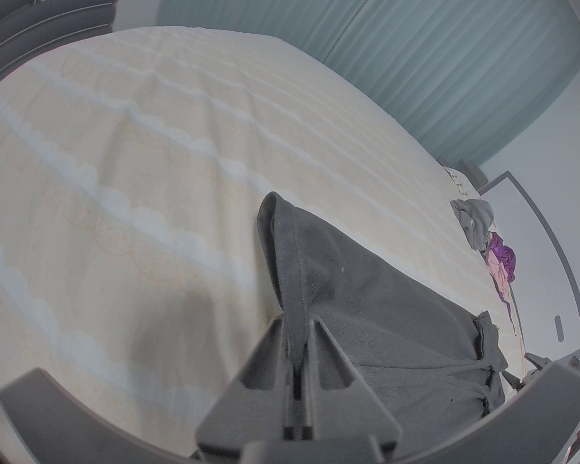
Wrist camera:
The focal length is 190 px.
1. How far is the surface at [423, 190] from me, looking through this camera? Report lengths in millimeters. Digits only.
411
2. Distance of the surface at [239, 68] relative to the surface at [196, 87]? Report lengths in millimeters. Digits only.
145
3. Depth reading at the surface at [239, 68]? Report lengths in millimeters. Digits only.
256
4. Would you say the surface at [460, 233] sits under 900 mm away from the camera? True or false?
true
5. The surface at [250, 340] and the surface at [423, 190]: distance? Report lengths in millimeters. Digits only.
513
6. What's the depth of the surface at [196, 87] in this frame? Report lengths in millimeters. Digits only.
173
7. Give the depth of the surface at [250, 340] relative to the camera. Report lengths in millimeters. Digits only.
94
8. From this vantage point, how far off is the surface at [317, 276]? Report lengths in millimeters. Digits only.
127
